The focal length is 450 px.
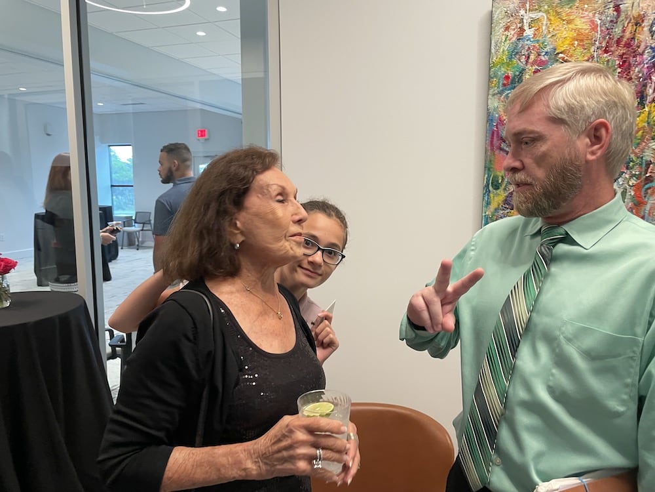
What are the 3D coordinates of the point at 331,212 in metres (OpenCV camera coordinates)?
(0.02, -0.12, 1.64)

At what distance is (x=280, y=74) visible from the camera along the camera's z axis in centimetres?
233

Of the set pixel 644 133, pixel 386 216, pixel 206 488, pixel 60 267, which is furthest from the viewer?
pixel 60 267

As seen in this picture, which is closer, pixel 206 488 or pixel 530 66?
pixel 206 488

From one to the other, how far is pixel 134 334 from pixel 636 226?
9.28 feet

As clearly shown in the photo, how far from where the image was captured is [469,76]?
80.7 inches

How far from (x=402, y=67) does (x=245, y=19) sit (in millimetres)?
985

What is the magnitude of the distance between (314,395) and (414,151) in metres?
1.51

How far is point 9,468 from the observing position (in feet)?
5.98

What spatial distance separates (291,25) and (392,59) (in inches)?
21.9

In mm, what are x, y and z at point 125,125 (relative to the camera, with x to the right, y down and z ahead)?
(-1426, -848, 3174)

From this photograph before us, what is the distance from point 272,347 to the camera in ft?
3.40

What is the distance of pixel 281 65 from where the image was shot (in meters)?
2.32

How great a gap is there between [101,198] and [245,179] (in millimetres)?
2330

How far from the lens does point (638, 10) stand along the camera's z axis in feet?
5.74

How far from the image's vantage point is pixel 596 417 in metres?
1.00

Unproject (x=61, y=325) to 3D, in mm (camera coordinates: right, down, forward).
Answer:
(-1228, 365, 2080)

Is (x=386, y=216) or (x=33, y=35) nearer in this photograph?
(x=386, y=216)

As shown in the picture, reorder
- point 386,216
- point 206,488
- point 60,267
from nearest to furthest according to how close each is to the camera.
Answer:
point 206,488, point 386,216, point 60,267

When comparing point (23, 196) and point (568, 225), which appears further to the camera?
point (23, 196)

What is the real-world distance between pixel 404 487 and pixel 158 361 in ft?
4.53

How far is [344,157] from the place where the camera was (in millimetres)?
2270

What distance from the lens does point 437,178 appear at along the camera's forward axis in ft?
7.02
